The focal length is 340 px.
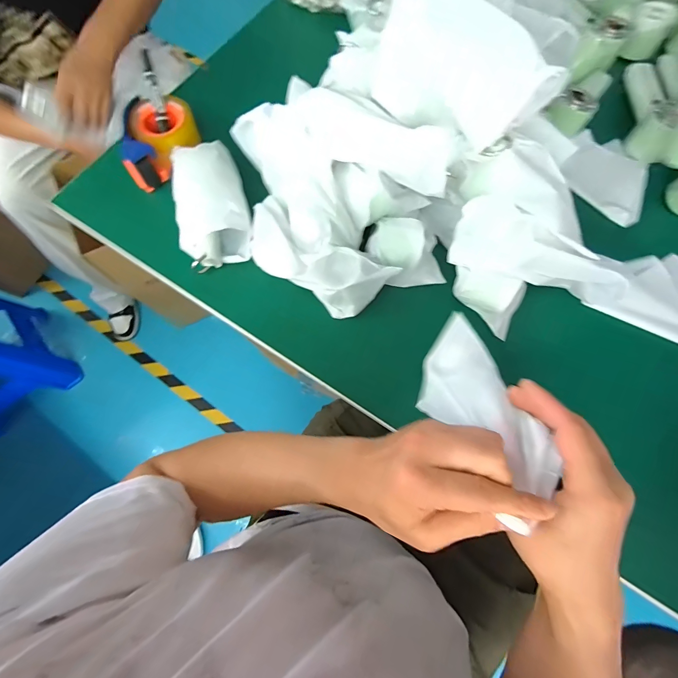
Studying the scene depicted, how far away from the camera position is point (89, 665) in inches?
6.97

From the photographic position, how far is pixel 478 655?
1.513 feet

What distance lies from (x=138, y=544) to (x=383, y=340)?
416 mm

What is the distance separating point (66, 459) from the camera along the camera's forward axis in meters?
1.254

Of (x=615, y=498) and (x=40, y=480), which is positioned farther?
(x=40, y=480)

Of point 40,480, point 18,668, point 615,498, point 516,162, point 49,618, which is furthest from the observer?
point 40,480

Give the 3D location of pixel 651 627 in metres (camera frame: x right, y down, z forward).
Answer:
(0.491, 0.453, 0.538)

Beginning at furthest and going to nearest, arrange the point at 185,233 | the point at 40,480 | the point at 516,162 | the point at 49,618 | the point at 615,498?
the point at 40,480, the point at 185,233, the point at 516,162, the point at 615,498, the point at 49,618

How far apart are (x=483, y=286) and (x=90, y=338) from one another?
58.39 inches

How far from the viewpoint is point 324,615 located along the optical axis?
0.263 meters

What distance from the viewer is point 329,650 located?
235 mm

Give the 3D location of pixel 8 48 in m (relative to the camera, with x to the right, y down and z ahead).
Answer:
(-0.696, -0.612, 0.721)

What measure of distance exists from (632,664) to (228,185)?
0.853 metres

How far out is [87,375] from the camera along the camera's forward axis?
1.282 meters

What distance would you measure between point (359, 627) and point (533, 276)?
405 mm

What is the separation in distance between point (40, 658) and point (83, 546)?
86mm

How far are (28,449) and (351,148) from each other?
1.508 m

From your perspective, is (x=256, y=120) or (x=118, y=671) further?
(x=256, y=120)

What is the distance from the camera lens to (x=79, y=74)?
0.640m

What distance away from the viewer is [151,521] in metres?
0.285

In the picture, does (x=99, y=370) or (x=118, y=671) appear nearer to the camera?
(x=118, y=671)

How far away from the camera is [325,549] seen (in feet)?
1.171

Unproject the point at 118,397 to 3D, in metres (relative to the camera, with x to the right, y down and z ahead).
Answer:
(-0.820, 0.218, 1.275)
